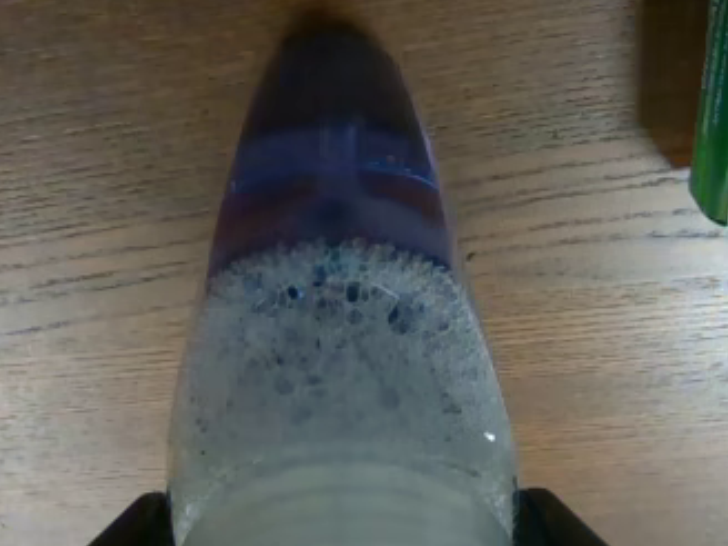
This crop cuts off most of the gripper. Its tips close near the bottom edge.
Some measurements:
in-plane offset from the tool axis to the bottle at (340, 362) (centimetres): 0.0 to the left and 2.7 up
